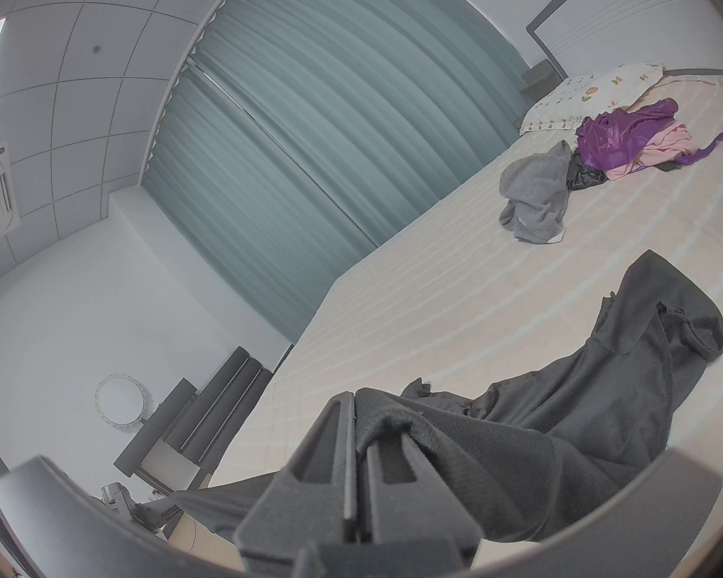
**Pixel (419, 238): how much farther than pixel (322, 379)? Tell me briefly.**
Around 34.0 cm, I think.

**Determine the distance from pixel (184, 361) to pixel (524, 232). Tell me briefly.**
Approximately 283.8 cm.

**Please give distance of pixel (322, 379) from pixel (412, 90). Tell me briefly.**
164.7 cm or so.

